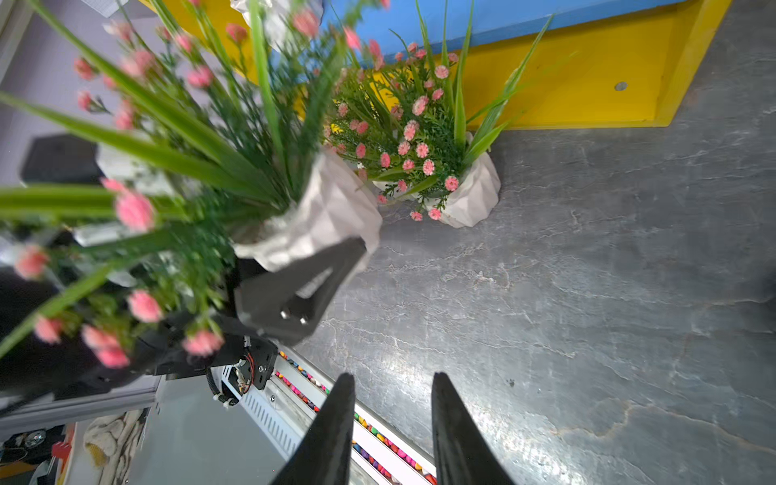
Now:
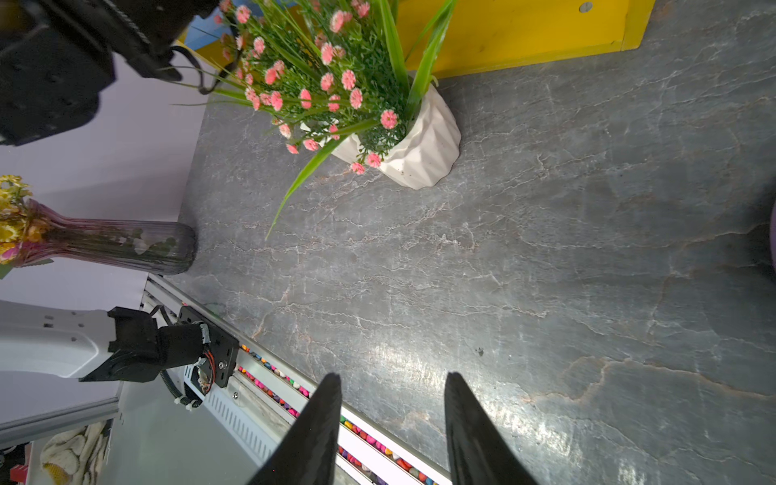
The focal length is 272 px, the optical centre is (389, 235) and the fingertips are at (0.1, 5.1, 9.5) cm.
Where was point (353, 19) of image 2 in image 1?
[428, 102]
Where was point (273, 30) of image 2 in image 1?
[356, 98]
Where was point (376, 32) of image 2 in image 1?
[445, 111]
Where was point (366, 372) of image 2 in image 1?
[401, 390]
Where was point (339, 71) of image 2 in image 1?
[415, 142]
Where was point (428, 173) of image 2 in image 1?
[471, 217]
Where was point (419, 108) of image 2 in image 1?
[471, 166]
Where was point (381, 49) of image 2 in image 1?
[447, 122]
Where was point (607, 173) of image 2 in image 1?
[636, 234]
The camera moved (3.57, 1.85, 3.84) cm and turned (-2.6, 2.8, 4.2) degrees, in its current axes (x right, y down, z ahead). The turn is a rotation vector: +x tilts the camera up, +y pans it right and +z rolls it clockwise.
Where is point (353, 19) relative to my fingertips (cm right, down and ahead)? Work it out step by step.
Match in image 1: (428, 102)
Lens distortion: small
With the camera's turn undone = (428, 102) rotated by (2.6, -2.8, -4.2) degrees = (405, 85)
Parallax in y = 85 − 19 = 66 px
Pixels from centre = 85 − 235 = -150 px
Depth = (focal length × move down − pixels from centre × move ahead) / parallax = (272 × 1.85 − (-150) × 3.84) / 66 = (503.2 − (-576)) / 66 = 1079.2 / 66 = 16.4 cm
Right of the camera ≈ -2.2 cm
Down from the camera ≈ -12.2 cm
From the fingertips = (right, down, depth) − fingertips = (-2.2, -12.2, 16.4) − (0.1, 5.1, 9.5) = (-2.3, -17.3, 6.9) cm
If I closed now, would that point be between the fingertips? no
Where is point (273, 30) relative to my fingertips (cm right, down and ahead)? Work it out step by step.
Match in image 1: (356, 98)
Lens distortion: small
With the camera's turn undone = (356, 98) rotated by (2.6, -2.8, -4.2) degrees = (331, 84)
Parallax in x = 331 − 273 = 58 px
Pixels from centre = 331 − 389 = -58 px
Depth = (focal length × move right − pixels from centre × move ahead) / parallax = (272 × 3.57 − (-58) × 3.84) / 58 = (971.04 − (-222.72)) / 58 = 1193.76 / 58 = 20.6 cm
Right of the camera ≈ -8.9 cm
Down from the camera ≈ -14.6 cm
From the fingertips = (right, down, depth) − fingertips = (-8.9, -14.6, 20.6) − (0.1, 5.1, 9.5) = (-9.0, -19.7, 11.1) cm
If I closed now, would that point be between the fingertips? no
